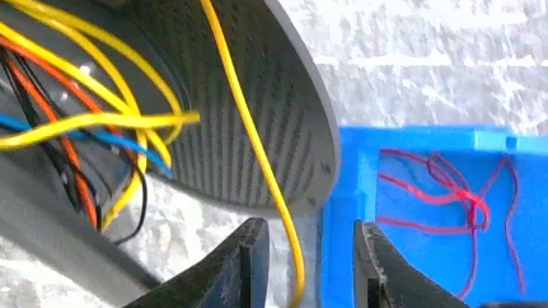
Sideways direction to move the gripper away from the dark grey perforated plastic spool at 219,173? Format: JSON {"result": "right"}
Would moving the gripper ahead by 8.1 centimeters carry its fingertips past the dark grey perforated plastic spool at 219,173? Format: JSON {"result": true}
